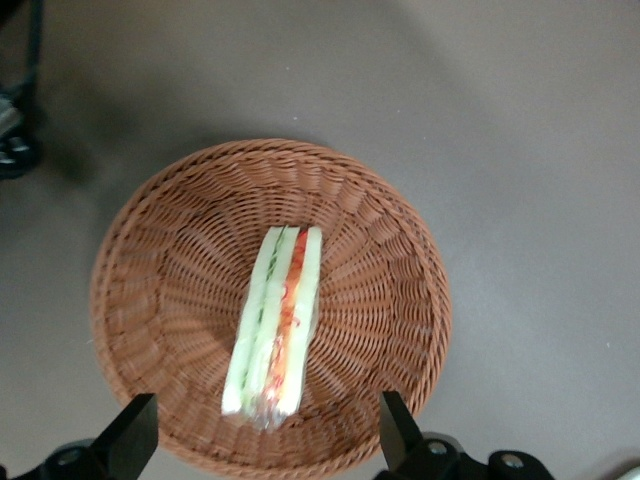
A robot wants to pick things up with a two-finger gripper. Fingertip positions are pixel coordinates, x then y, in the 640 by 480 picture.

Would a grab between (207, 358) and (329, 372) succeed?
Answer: Yes

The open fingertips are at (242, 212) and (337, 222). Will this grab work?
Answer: No

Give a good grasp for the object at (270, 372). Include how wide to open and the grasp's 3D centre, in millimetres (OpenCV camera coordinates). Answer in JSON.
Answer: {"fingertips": [[211, 352], [327, 364]], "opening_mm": 81, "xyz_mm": [-37, 79, 270]}

